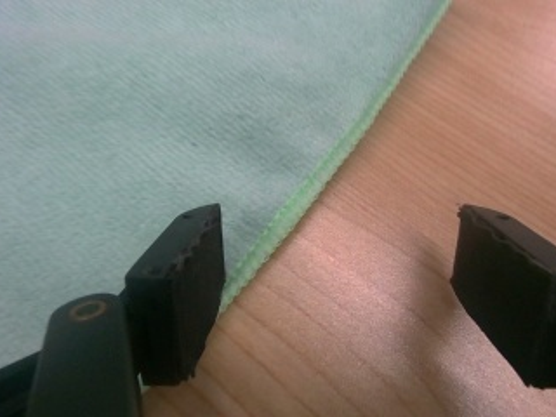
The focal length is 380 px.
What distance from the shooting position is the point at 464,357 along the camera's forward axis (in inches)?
3.89

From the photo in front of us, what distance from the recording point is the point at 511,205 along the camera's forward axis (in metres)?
0.114

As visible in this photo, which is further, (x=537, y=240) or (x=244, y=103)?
(x=244, y=103)

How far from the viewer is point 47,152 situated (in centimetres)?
12.9

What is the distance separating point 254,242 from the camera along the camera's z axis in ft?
0.373

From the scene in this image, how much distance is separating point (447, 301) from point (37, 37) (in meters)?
0.170

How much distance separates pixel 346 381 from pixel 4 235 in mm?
108

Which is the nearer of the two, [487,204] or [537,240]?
[537,240]

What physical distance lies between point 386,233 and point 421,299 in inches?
0.85

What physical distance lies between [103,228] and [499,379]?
0.120m

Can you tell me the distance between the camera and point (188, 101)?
13.2cm

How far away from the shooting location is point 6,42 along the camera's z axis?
0.481 feet

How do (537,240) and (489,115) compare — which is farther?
(489,115)

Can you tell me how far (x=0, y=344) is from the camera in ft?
0.309

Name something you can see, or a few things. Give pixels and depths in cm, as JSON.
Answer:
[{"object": "cloth", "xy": [96, 122], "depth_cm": 13.2}]

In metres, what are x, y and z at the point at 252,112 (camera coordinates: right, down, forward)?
(-0.008, -0.033, 0.130)

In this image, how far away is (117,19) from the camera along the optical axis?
5.83 inches

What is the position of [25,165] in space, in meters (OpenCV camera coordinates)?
(-0.081, -0.014, 0.127)
